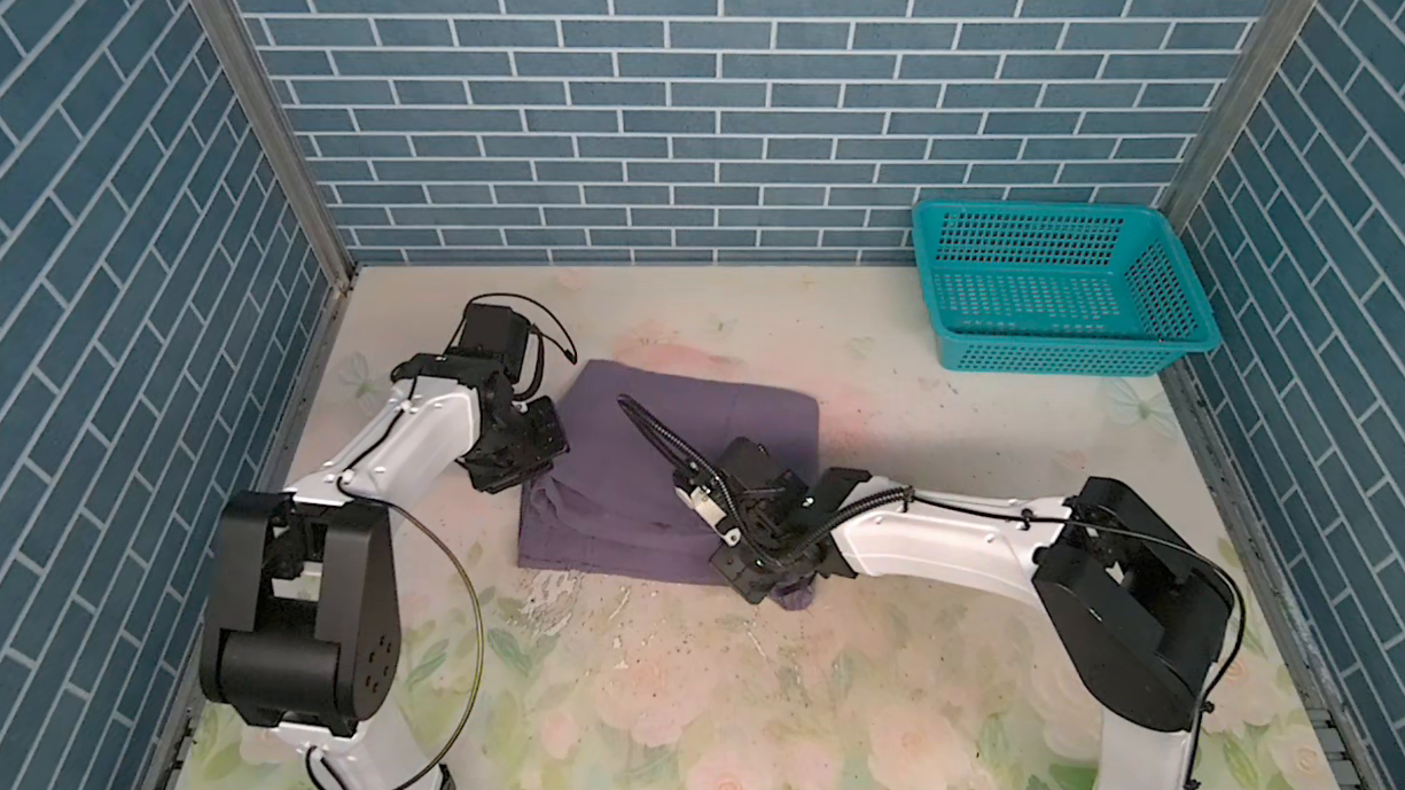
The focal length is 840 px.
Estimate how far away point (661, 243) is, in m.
1.247
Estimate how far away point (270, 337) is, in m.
1.091
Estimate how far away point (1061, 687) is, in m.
0.861
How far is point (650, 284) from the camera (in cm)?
122.6
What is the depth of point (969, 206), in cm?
117.1
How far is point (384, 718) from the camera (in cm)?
57.0
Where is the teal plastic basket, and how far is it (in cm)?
(1052, 263), 122.8 cm
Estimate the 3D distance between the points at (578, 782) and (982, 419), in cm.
63.6
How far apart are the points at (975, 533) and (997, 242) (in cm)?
74.2
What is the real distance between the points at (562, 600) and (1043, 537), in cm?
56.2
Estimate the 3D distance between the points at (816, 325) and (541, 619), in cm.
53.3
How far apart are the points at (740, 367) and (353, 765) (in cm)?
68.0
